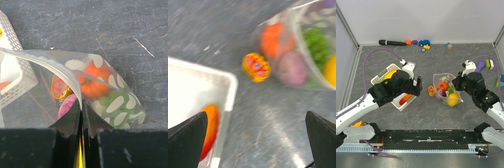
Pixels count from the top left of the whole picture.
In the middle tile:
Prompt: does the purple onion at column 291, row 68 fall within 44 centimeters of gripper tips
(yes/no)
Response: yes

